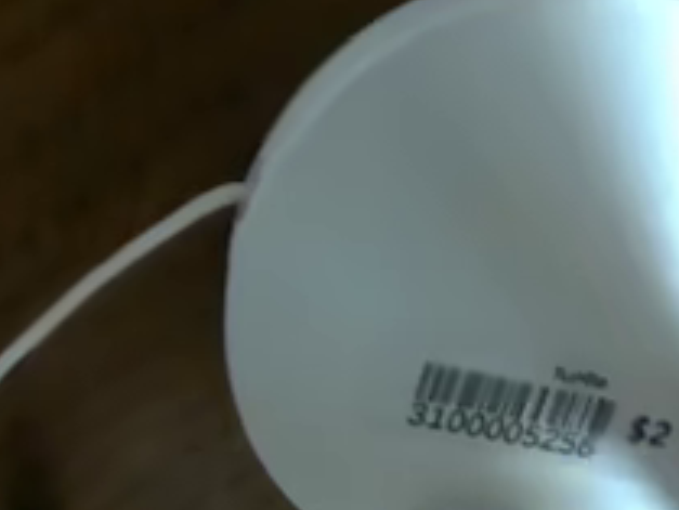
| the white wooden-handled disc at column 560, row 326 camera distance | 0.074 meters |
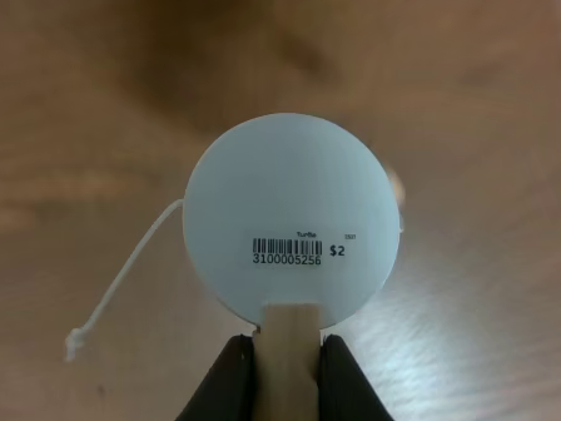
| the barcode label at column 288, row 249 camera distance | 0.088 meters |
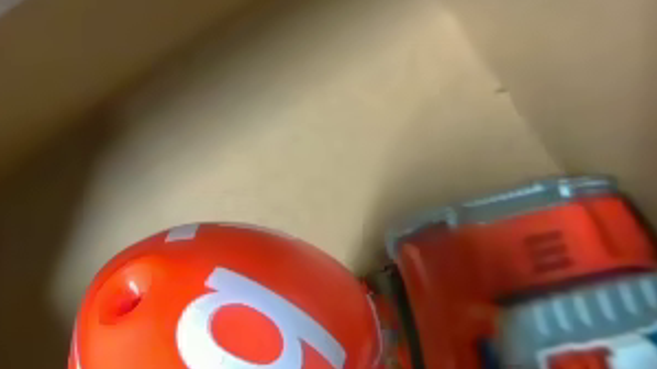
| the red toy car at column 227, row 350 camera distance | 0.076 meters |
